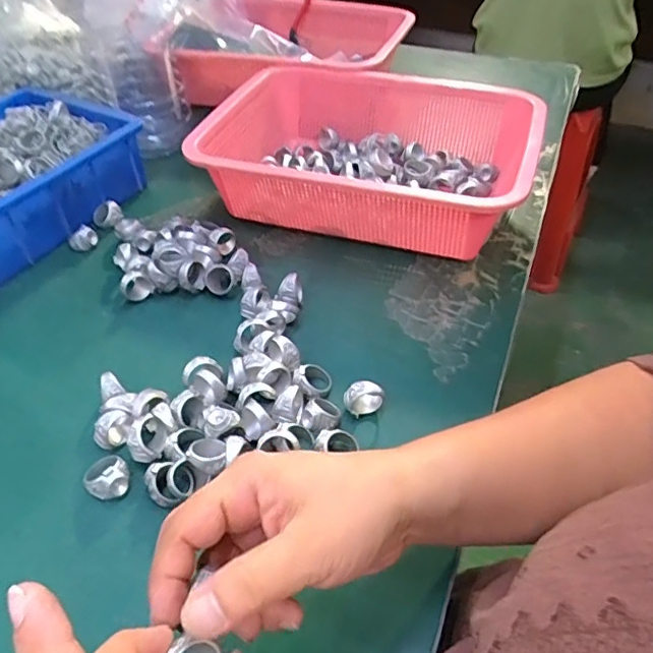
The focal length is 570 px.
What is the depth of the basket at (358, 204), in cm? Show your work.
Opposite edges: (199, 123), (533, 184)
Physical size ≈ 33.9 cm
Size in the image = √((533 − 199)² + (184 − 123)²) = 340 px
Distance = focal length × physical size ÷ size in the image = 570 × 33.9 ÷ 340 = 56.8 cm
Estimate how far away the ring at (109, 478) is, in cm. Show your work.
Opposite edges: (83, 479), (130, 479)
Physical size ≈ 2.9 cm
Size in the image = 130 − 83 = 47 px
Distance = focal length × physical size ÷ size in the image = 570 × 2.9 ÷ 47 = 35.2 cm
